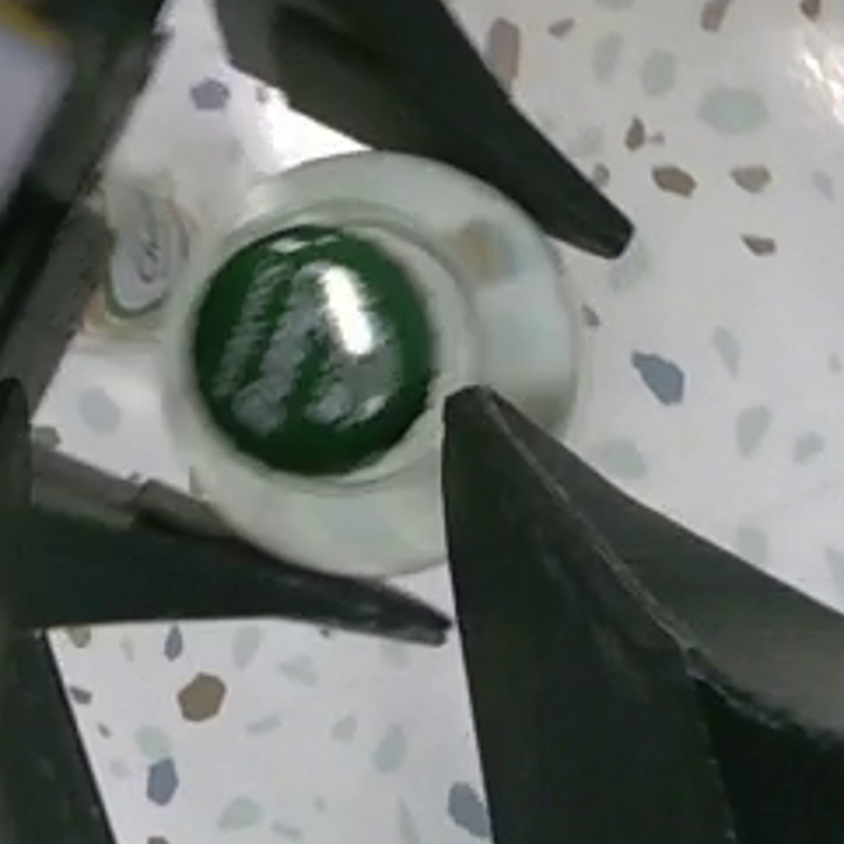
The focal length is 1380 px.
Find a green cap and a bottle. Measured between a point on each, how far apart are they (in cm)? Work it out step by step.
Green cap: pixel (313, 330), depth ~ 15.1 cm
Bottle: pixel (376, 281), depth ~ 15.1 cm
Difference in the image plane ~ 0.9 cm
Depth difference = 15.1 - 15.1 = 0.0 cm
Total distance = sqrt(difference in the image plane**2 + depth difference**2) = sqrt(0.9**2 + 0.0**2) = 0.9 cm
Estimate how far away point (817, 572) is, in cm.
39.4
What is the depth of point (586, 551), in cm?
9.5
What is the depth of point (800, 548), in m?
0.396
